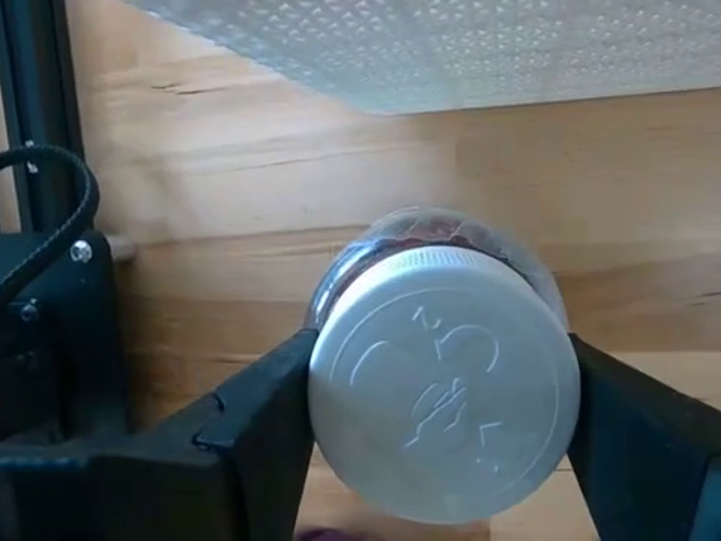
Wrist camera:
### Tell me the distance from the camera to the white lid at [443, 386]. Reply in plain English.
The estimated depth of the white lid at [443, 386] from the camera is 83 mm.

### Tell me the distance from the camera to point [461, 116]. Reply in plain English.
The estimated depth of point [461, 116] from the camera is 180 mm.

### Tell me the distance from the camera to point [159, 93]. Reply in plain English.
The estimated depth of point [159, 93] from the camera is 214 mm.

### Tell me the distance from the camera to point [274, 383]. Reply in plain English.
The estimated depth of point [274, 383] from the camera is 79 mm.

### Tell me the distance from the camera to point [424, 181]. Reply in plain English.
The estimated depth of point [424, 181] from the camera is 188 mm.

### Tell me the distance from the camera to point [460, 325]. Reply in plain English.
The estimated depth of point [460, 325] from the camera is 82 mm.

